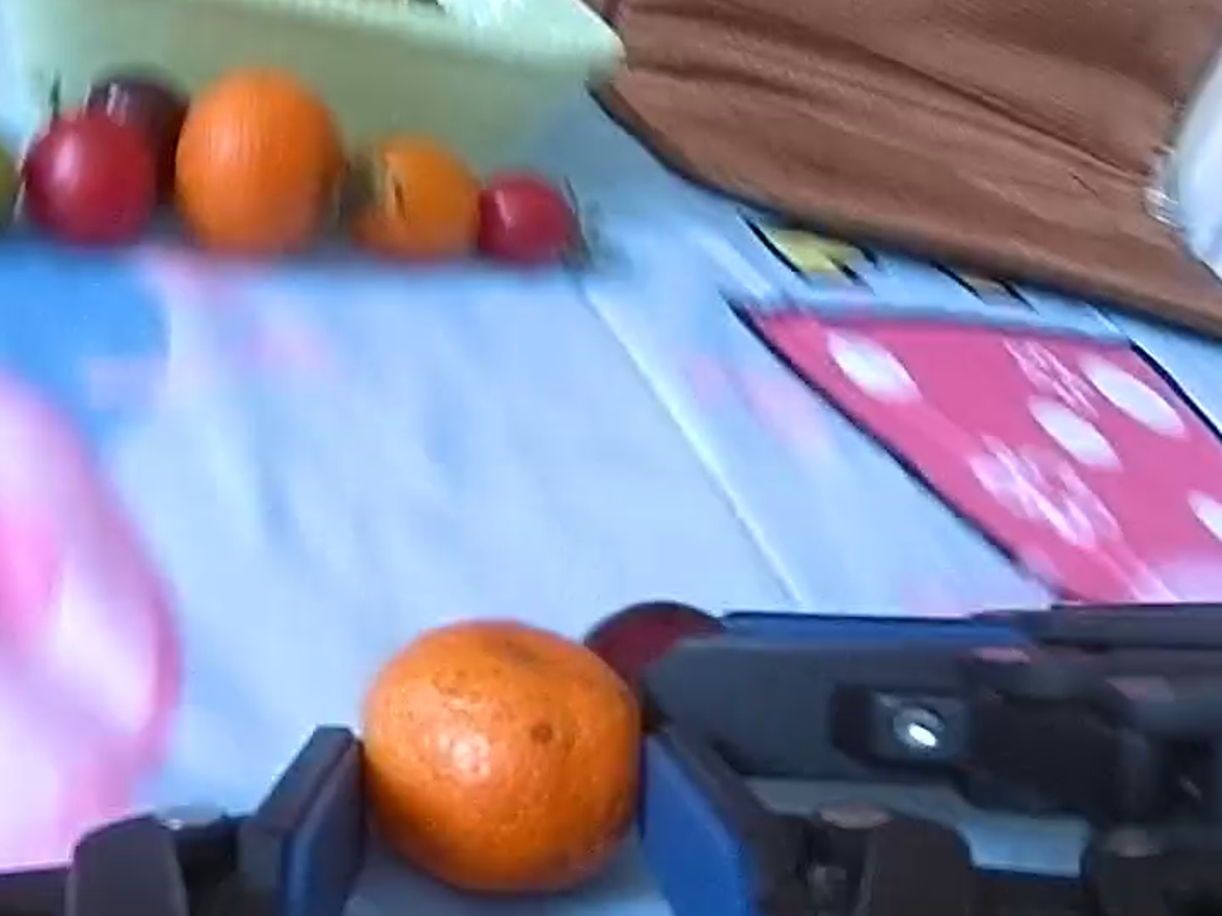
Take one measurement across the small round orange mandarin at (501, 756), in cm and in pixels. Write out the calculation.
Physical size ≈ 3.4 cm
Edge pixels: (501, 619), (501, 896)
Size in the image = 896 − 619 = 277 px
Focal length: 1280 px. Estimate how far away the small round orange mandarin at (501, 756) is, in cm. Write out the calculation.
Distance from the camera = focal length × physical size / size in the image = 1280 × 3.4 / 277 = 15.7 cm
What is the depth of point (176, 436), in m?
0.214
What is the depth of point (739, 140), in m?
0.459
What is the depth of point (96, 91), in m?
0.265
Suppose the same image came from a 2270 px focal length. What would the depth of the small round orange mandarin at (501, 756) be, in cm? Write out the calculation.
Distance from the camera = focal length × physical size / size in the image = 2270 × 3.4 / 277 = 27.9 cm
